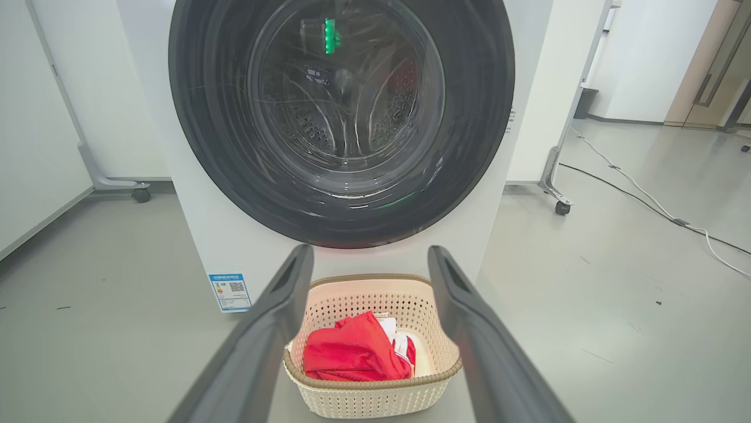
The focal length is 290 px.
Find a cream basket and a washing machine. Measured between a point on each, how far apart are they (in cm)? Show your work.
Cream basket: at (395, 294), depth ≈ 58.4 cm
Washing machine: at (337, 106), depth ≈ 48.0 cm
Difference across the image ≈ 35.8 cm
Depth difference = 58.4 − 48.0 = 10.4 cm
Total distance = √(difference across the image² + depth difference²) = √(35.8² + 10.4²) = 37.3 cm
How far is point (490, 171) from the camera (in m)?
0.513
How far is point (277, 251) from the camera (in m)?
0.549
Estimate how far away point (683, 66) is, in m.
2.578
